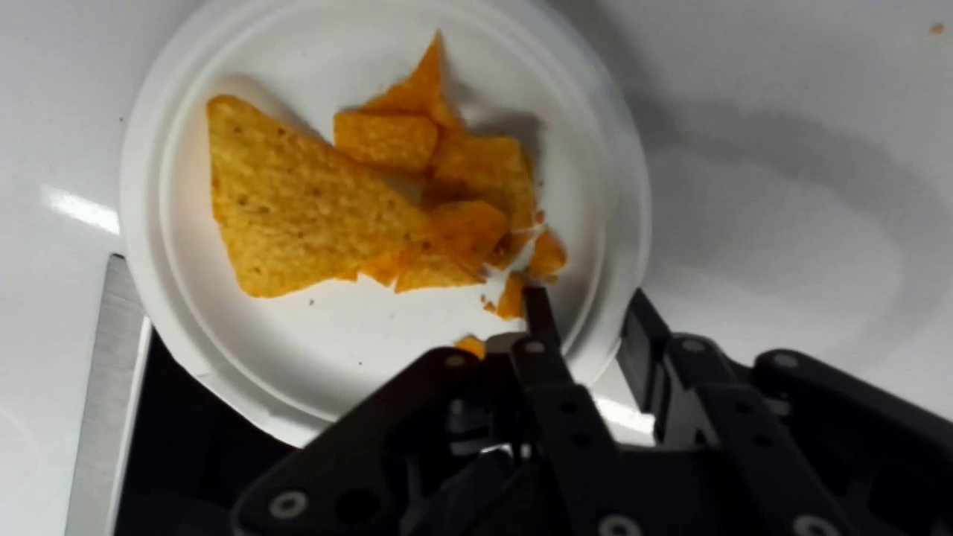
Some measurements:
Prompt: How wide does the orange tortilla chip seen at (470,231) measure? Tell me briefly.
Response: About 2.1 centimeters across.

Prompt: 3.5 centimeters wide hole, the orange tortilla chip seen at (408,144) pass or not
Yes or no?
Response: yes

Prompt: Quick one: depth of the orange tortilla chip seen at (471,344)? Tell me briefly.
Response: Close to 17.8 centimeters.

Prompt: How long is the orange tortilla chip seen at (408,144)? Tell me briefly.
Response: Roughly 3.0 centimeters at its longest.

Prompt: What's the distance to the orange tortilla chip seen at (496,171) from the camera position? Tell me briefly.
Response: Approximately 15.7 centimeters.

